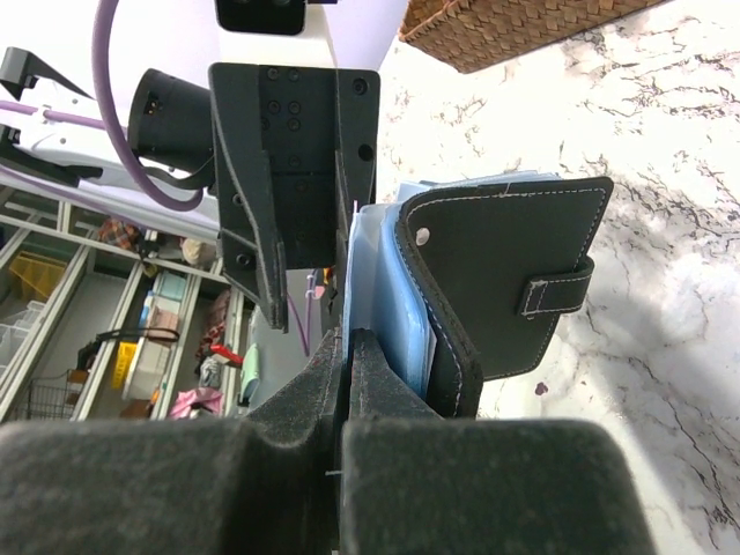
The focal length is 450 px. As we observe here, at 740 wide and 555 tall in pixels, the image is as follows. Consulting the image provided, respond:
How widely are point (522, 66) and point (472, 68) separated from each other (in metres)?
0.077

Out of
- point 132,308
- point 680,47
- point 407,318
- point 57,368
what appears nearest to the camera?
point 407,318

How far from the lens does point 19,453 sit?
3.2cm

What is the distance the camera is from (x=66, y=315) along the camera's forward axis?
2.399m

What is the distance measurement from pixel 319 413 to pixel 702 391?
0.186 meters

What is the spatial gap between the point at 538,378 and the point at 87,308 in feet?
9.115

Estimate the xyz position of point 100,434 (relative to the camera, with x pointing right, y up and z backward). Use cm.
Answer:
(-2.0, -1.1, -3.3)

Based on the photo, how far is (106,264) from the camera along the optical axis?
2.680 metres

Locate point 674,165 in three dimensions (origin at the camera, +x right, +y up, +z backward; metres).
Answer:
(0.153, 0.059, -0.228)

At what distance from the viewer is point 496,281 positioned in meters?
0.161

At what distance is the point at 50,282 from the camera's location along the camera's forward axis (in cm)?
239.7

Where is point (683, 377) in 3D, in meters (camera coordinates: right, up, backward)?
(0.137, -0.043, -0.198)

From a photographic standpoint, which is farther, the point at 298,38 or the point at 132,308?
the point at 132,308

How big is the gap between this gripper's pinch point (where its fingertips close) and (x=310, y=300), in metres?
0.605

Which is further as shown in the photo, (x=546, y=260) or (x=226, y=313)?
(x=226, y=313)

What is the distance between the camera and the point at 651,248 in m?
0.228

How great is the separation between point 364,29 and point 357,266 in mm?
752

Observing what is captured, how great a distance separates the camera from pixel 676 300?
210 mm

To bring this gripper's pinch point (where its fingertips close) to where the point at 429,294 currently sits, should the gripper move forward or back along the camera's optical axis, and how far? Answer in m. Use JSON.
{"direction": "back", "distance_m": 0.039}

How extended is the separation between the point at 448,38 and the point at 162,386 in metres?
2.294

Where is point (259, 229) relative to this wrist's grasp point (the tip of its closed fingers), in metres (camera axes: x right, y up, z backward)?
(-0.040, 0.040, -0.033)

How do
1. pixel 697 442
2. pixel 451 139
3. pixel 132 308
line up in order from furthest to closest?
pixel 132 308 → pixel 451 139 → pixel 697 442

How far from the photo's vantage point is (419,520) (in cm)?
2.9

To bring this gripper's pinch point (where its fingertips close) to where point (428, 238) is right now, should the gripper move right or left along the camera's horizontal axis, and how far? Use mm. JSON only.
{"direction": "right", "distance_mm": 23}

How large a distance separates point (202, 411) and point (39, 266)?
122.2 centimetres

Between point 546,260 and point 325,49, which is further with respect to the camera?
point 325,49

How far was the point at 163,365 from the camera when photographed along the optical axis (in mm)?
2304
